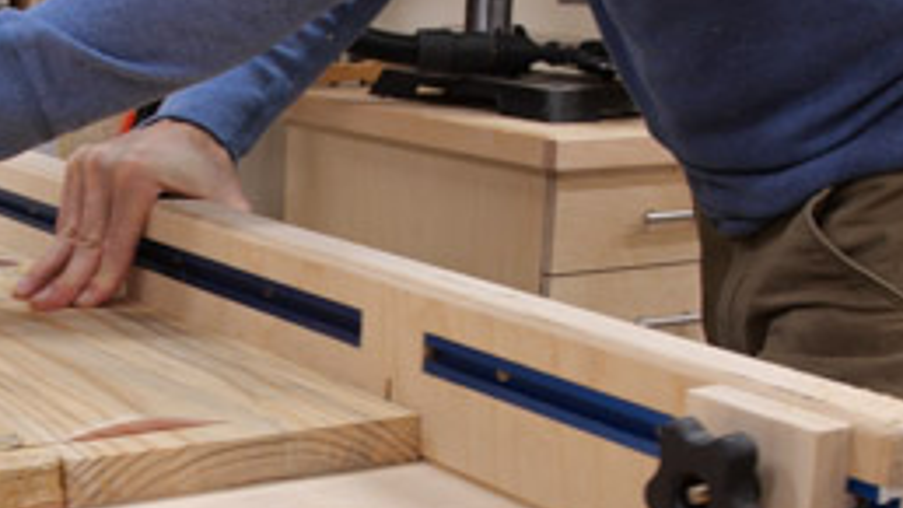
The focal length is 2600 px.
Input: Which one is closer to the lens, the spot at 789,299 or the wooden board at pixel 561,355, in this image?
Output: wooden board at pixel 561,355
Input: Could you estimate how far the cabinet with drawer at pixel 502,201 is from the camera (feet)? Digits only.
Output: 7.6
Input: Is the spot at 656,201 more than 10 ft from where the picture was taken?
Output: No
